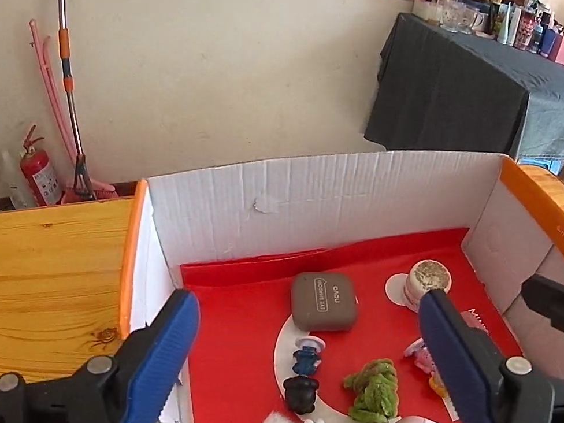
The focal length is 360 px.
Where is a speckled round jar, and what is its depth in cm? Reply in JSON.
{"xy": [429, 279], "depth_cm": 25.5}
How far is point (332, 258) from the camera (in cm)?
28.1
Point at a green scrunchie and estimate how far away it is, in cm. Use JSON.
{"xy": [371, 389], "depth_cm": 19.0}
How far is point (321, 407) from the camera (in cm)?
20.5
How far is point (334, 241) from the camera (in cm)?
27.8
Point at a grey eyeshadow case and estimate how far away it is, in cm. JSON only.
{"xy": [324, 300], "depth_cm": 25.1}
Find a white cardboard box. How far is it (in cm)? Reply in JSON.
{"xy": [307, 193], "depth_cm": 24.6}
